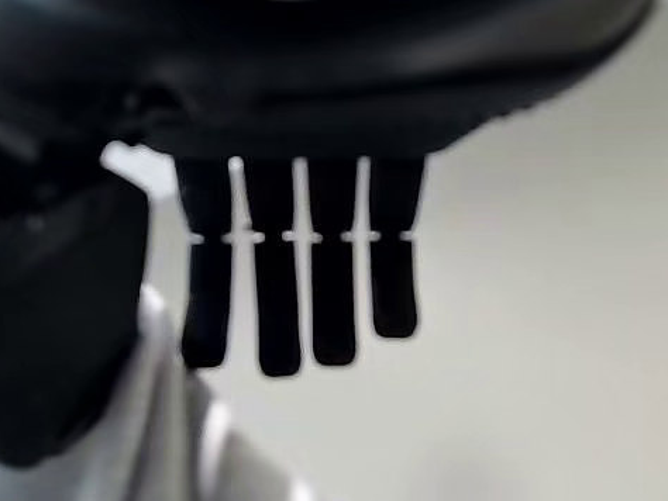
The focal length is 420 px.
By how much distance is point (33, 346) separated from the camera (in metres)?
0.059

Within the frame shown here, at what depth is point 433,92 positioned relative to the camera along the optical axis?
0.194 ft

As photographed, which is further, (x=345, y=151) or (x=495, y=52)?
(x=345, y=151)

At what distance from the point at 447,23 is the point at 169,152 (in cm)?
5.0

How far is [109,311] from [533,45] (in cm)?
7.3

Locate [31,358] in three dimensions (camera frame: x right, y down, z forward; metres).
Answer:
(-0.044, 0.016, 0.060)

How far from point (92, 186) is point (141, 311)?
28mm

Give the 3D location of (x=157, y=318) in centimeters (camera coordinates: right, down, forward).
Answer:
(-3.5, 1.4, 8.3)

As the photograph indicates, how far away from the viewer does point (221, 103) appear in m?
0.056

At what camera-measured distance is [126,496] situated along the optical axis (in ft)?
0.212

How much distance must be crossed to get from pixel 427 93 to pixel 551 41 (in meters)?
0.015

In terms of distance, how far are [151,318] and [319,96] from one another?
5.4 cm

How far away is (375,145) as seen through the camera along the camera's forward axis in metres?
0.076

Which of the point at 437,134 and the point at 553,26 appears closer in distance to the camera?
the point at 553,26

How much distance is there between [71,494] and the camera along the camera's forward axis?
0.065 m

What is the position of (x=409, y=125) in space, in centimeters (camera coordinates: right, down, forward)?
(1.2, -2.0, 7.0)

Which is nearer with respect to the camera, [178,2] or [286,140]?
[178,2]

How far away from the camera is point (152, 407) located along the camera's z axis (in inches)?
3.01

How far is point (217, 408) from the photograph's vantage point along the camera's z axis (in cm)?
8.2

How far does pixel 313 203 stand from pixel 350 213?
10 millimetres

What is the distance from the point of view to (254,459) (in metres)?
0.075
